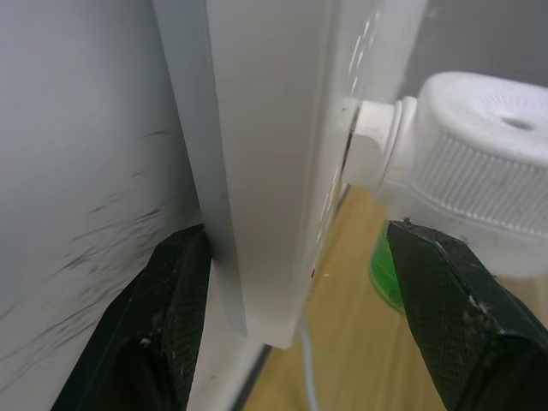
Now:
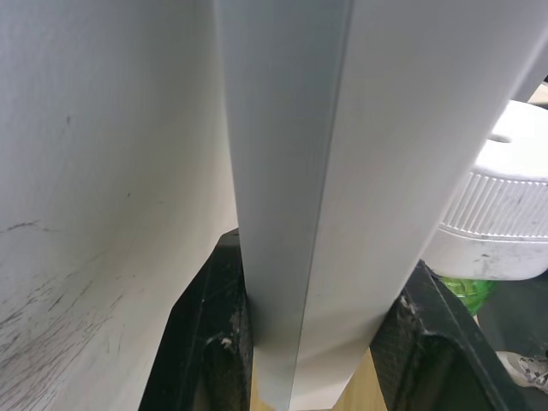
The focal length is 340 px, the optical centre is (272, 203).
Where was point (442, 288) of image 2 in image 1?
on the gripper
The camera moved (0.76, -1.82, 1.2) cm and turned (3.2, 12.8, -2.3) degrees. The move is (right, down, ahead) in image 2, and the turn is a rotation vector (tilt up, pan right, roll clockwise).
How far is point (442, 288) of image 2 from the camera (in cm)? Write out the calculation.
In image 1: it moves with the camera, so can't triangulate
Estimated depth ≈ 6.4 cm
